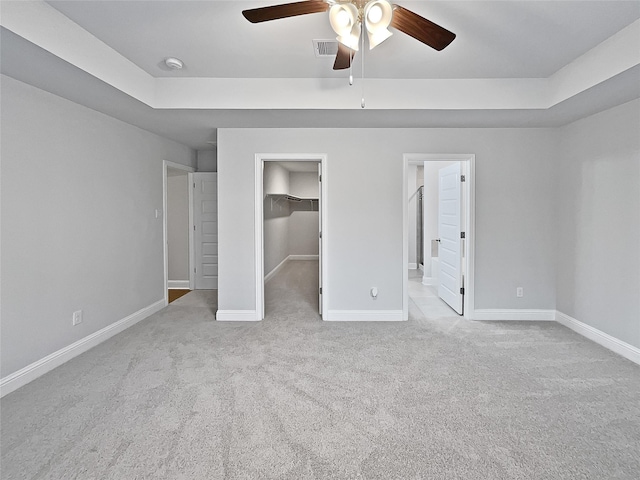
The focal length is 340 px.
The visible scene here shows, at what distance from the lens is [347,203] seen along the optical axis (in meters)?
4.09

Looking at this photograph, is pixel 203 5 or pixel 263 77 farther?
pixel 263 77

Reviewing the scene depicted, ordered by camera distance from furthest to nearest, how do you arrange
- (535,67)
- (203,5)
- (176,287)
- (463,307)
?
(176,287) > (463,307) > (535,67) > (203,5)

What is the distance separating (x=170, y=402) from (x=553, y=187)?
14.7 ft

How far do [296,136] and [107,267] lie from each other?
252 cm

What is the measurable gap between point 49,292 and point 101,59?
6.33 ft

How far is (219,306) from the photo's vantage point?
4172 mm

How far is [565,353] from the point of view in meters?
3.14

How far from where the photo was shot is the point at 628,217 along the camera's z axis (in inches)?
121

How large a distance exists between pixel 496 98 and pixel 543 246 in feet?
6.28

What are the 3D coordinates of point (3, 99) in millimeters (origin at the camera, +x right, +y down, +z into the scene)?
(-2301, -1022, 2480)

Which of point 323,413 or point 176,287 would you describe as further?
point 176,287

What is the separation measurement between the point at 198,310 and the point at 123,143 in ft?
7.39

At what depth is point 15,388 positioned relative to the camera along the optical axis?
2520 millimetres

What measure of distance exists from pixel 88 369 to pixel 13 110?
2104mm

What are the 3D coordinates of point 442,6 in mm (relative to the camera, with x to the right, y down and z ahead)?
(756, -1441, 2105)

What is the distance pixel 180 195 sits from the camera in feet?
20.1

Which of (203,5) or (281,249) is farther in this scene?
(281,249)

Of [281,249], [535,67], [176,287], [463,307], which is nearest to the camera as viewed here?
[535,67]

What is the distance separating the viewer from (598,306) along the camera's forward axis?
341 centimetres

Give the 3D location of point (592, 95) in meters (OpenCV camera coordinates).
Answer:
(2.32, -1.23, 2.91)

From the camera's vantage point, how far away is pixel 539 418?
2139 mm

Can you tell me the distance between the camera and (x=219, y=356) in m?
3.10
